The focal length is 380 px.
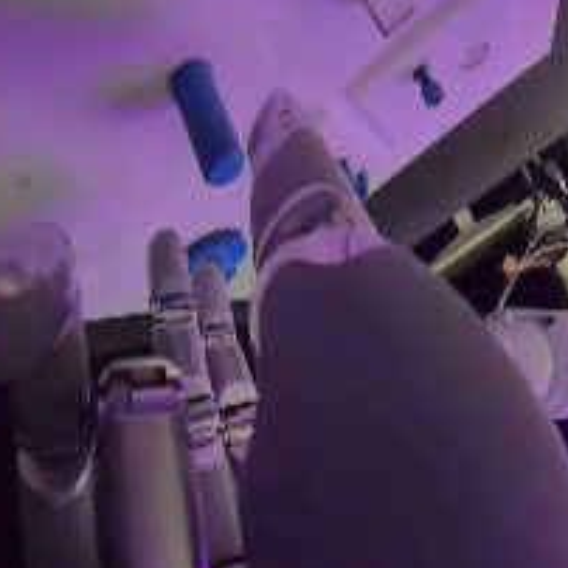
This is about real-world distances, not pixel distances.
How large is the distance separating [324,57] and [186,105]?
82 millimetres

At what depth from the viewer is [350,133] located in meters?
0.248

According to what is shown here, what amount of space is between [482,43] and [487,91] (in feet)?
0.268

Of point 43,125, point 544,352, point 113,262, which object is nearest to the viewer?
point 43,125

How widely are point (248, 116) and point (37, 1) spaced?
0.373 ft

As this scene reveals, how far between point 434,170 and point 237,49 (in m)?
0.333

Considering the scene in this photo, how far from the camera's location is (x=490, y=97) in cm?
30.7

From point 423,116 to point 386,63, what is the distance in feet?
0.292

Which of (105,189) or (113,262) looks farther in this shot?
(113,262)

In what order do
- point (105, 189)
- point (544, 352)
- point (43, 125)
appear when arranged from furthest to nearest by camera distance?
point (544, 352), point (105, 189), point (43, 125)

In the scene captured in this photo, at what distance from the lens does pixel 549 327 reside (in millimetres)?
368

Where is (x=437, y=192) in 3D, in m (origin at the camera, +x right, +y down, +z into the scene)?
(0.212, -0.106, 0.501)

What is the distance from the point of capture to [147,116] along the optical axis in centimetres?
15.1

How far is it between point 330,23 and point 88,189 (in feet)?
0.414

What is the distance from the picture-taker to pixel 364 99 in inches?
8.69

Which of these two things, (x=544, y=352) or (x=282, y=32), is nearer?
(x=282, y=32)

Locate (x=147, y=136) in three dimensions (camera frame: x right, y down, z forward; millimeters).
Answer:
(-61, -53, 161)

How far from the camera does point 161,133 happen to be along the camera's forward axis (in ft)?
0.539

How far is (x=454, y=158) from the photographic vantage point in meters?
0.417

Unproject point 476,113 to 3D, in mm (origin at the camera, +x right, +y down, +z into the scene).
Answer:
(186, -139, 333)

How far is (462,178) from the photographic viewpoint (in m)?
0.506

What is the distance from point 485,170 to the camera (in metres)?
0.518
